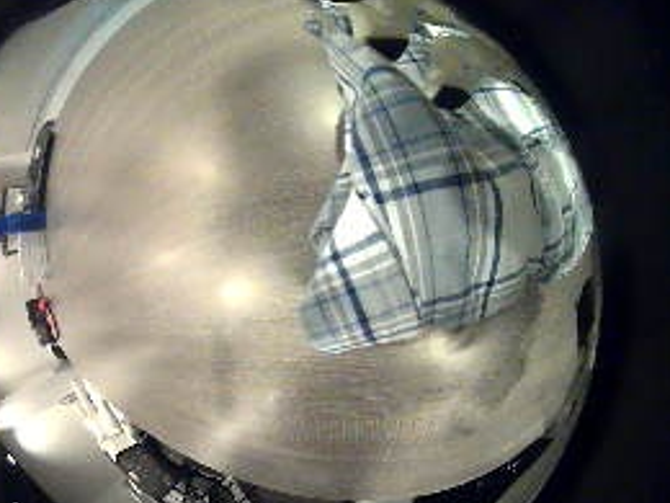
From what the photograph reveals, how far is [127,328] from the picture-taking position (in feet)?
0.393

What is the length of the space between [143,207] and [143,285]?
0.075 m

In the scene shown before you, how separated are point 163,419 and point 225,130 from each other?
0.349m

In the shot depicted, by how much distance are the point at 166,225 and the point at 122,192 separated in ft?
0.292

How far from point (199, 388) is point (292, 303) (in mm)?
132

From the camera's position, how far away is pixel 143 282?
0.115 m

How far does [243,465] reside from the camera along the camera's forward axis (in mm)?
118

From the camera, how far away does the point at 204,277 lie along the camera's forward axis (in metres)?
0.111

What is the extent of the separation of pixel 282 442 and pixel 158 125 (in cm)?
30.9

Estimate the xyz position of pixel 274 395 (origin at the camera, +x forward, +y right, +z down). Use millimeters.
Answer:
(112, -37, 106)

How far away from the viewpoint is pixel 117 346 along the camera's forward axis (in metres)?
0.123

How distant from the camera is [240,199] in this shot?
4.25 inches

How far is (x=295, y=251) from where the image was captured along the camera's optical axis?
10.8cm

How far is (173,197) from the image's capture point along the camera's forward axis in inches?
4.35

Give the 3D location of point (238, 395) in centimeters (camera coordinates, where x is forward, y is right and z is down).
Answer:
(11.3, -7.0, 11.7)

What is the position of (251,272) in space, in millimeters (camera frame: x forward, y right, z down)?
(110, -50, 12)

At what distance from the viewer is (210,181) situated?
0.109m

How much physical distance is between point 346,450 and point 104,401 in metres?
2.347
